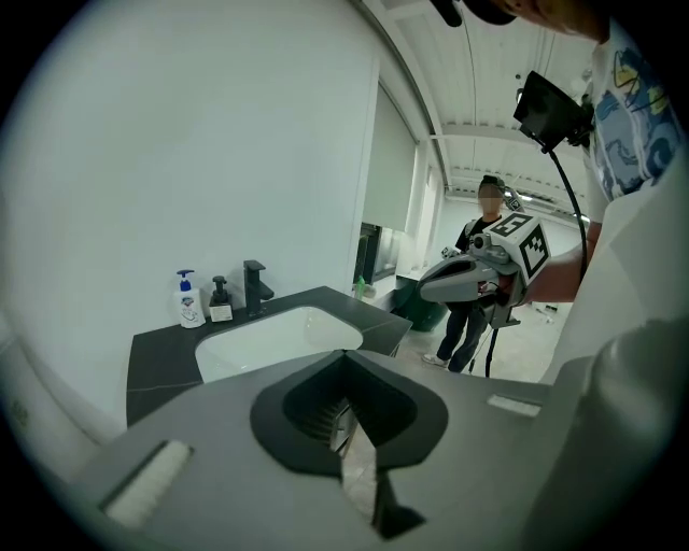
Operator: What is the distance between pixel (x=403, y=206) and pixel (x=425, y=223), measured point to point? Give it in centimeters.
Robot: 101.7 cm
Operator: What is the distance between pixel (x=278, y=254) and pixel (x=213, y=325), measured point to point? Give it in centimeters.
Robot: 33.0 cm
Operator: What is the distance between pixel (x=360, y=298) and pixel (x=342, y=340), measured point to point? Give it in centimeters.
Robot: 91.1 cm
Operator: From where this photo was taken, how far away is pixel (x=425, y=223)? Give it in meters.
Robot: 2.647 m
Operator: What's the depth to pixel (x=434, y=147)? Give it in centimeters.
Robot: 200.8 cm
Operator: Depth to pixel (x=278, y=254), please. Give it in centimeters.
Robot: 59.0 cm
